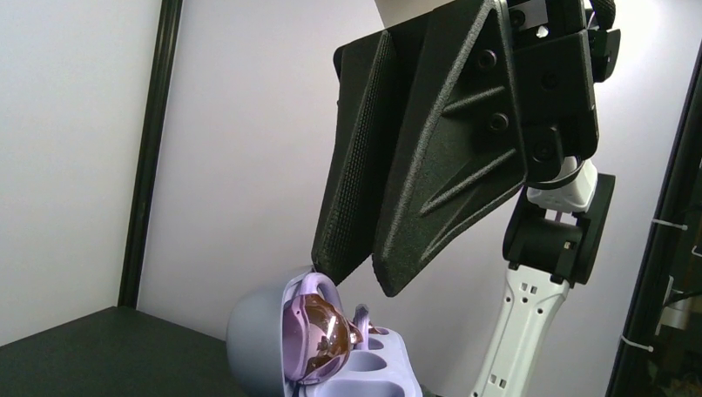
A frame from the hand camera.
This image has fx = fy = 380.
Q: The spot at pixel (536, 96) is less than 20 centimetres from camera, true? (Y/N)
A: Y
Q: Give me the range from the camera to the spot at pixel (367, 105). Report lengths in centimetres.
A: 12.0
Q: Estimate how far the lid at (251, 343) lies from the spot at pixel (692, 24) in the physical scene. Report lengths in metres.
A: 0.822
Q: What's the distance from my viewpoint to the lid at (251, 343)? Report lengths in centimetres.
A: 7.6
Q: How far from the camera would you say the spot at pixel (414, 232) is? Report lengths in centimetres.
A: 10.1
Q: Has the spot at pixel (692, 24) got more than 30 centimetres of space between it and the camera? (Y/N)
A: Y
